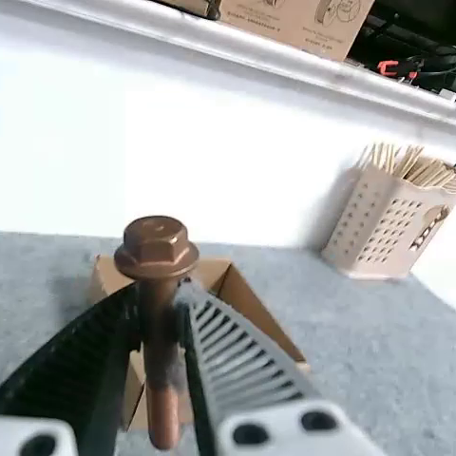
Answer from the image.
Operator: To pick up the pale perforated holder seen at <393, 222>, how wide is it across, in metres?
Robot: ~0.133 metres
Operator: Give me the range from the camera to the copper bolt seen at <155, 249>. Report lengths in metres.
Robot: ~0.104 metres
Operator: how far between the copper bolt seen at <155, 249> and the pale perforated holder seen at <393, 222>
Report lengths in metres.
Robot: ~0.567 metres
